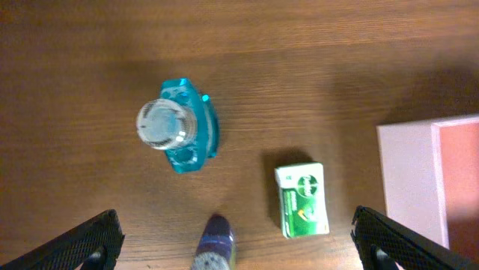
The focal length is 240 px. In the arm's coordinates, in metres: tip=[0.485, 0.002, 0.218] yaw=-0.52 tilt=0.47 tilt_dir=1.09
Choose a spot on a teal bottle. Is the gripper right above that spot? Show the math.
Teal bottle: pixel (180, 127)
Going straight down, the gripper lands at: (242, 163)
Offset right in the image ~ -0.036 m
Offset up in the image ~ 0.039 m
Image right, in the arm's axes = (cos(yaw), sin(yaw)) = (cos(-0.52), sin(-0.52)) = (0.868, -0.497)
Image up, in the arm's axes = (-sin(yaw), cos(yaw)) = (0.497, 0.868)
Move = offset right * image right + offset up * image up = -0.036 * (0.868, -0.497) + 0.039 * (0.497, 0.868) = (-0.012, 0.052) m
Goal = tip + move = (0.485, 0.002) + (-0.012, 0.052) = (0.473, 0.054) m
Distance to move = sqrt((-0.012)**2 + 0.052**2) = 0.053 m
Lined up (within 0.02 m)? 0.053 >= 0.02, so no
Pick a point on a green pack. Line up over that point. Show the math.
Green pack: pixel (303, 200)
Going straight down, the gripper lands at: (242, 163)
Offset right in the image ~ 0.075 m
Offset up in the image ~ -0.041 m
Image right, in the arm's axes = (cos(yaw), sin(yaw)) = (cos(-0.52), sin(-0.52)) = (0.868, -0.497)
Image up, in the arm's axes = (-sin(yaw), cos(yaw)) = (0.497, 0.868)
Move = offset right * image right + offset up * image up = 0.075 * (0.868, -0.497) + (-0.041) * (0.497, 0.868) = (0.045, -0.073) m
Goal = tip + move = (0.485, 0.002) + (0.045, -0.073) = (0.530, -0.071) m
Distance to move = sqrt(0.045**2 + (-0.073)**2) = 0.086 m
Lined up already (within 0.02 m)? 0.086 >= 0.02, so no
